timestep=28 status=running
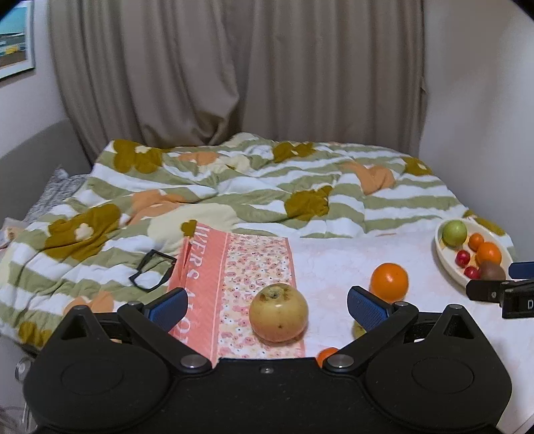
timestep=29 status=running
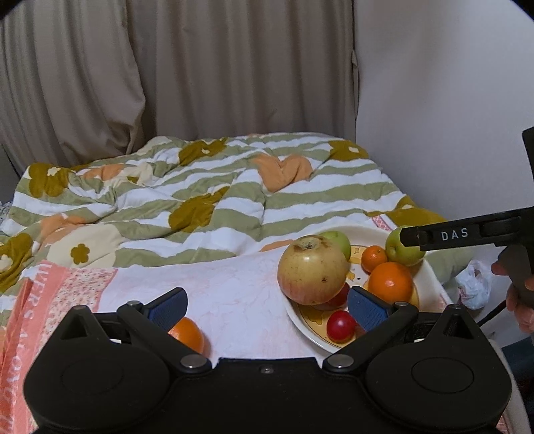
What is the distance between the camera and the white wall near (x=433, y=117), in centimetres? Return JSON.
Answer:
{"value_cm": 67.4}
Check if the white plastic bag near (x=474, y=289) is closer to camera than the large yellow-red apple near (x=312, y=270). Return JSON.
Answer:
{"value": false}
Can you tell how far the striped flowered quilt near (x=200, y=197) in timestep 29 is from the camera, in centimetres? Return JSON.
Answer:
{"value_cm": 76.5}
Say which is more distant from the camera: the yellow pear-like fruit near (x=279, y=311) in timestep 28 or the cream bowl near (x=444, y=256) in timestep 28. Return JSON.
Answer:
{"value": "cream bowl"}
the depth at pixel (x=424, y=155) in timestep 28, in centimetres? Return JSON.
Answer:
{"value_cm": 123.5}
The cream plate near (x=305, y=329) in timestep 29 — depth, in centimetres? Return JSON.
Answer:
{"value_cm": 22.9}
